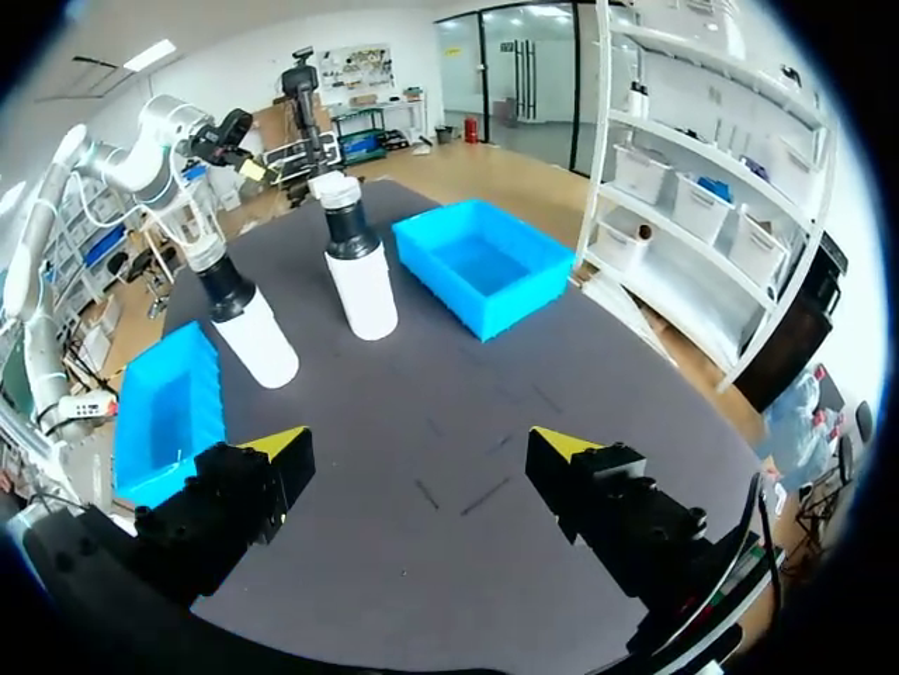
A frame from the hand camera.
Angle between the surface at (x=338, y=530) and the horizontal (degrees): 0
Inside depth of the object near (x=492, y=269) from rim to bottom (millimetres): 66
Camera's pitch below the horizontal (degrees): 49
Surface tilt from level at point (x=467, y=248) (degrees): 4
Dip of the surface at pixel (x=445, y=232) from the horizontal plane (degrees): 81
